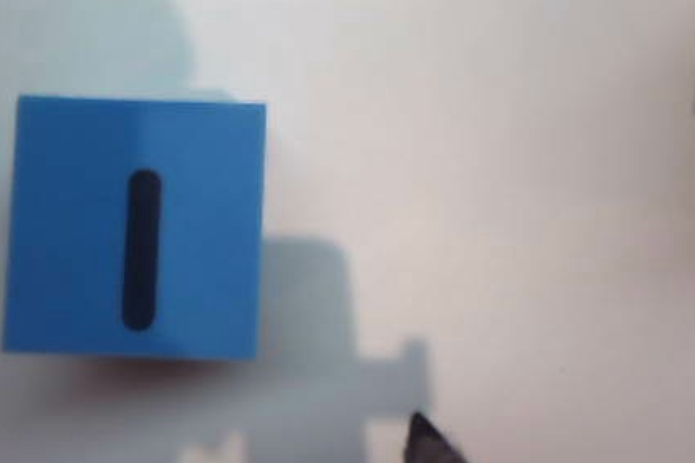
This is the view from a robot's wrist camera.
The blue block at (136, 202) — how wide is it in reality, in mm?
49 mm

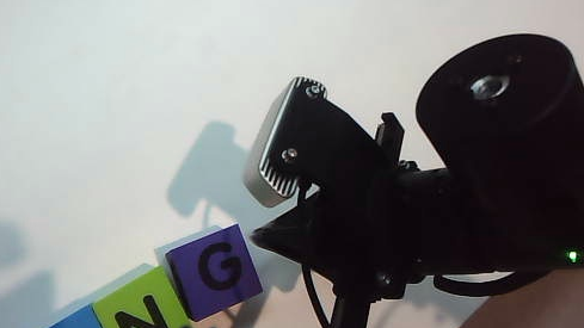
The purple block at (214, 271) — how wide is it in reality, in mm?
53 mm

